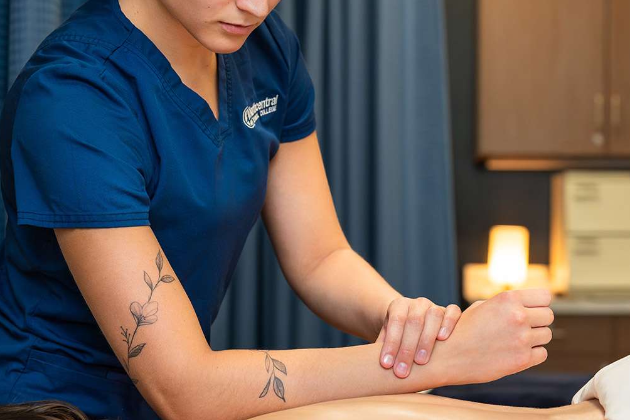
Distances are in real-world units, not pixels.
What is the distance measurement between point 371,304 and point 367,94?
1.45 metres

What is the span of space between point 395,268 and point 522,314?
1.49 meters

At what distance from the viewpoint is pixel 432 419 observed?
3.92 feet

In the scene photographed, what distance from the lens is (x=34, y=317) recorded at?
1.36 meters

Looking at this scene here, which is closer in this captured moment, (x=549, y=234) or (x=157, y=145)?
(x=157, y=145)

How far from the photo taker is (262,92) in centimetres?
152

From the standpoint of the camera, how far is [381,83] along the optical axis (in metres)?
2.78

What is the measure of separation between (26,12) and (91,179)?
853mm

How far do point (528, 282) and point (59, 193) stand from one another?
2.82 m

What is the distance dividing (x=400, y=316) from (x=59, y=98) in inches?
18.9

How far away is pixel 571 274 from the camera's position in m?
3.78

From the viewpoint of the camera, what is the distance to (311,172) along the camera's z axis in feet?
5.31

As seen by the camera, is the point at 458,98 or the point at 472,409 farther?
the point at 458,98

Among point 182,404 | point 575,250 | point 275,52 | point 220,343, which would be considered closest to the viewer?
point 182,404

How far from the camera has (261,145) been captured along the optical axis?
1472 mm

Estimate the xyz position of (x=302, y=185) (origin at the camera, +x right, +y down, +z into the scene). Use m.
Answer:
(-0.02, -0.04, 1.61)

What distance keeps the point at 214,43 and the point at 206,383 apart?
0.42 meters

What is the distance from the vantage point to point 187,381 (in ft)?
3.87

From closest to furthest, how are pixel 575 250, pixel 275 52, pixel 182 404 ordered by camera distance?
pixel 182 404 → pixel 275 52 → pixel 575 250

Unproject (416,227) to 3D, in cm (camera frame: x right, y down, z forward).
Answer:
(28, 5, 276)

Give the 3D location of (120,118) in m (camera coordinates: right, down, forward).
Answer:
(-0.24, -0.11, 1.25)

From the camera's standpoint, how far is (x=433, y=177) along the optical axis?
9.15 ft

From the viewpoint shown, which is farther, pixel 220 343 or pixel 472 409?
pixel 220 343
